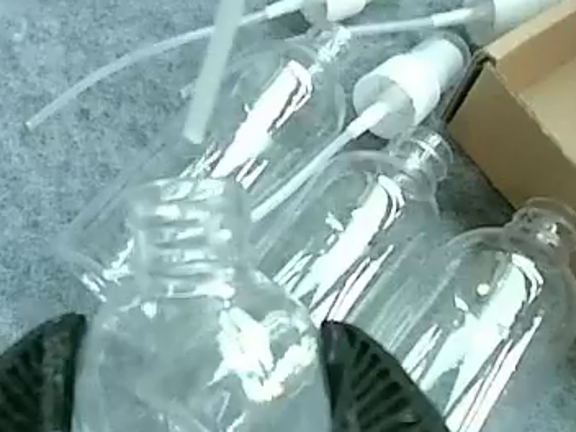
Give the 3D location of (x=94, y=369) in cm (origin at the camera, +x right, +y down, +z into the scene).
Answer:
(-3.0, 2.4, 11.3)

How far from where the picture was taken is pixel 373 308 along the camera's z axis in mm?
203

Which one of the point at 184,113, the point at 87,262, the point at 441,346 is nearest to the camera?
the point at 441,346

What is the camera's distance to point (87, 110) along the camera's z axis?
24.3 cm

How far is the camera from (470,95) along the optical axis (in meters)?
0.229

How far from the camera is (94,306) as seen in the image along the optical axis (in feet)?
0.719

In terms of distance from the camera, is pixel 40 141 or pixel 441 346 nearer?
pixel 441 346

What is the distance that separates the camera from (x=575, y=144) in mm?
252

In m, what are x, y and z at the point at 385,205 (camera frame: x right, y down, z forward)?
(0.027, -0.003, 0.210)

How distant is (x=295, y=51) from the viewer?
0.785 ft

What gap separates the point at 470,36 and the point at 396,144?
0.065m

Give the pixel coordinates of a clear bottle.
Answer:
(198, 418)

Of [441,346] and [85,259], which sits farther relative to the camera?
[85,259]

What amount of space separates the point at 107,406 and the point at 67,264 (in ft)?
0.381

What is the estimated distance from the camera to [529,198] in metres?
0.230

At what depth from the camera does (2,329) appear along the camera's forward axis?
0.212 meters

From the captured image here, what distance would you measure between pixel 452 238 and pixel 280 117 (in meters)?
0.063

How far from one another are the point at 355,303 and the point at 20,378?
114 millimetres
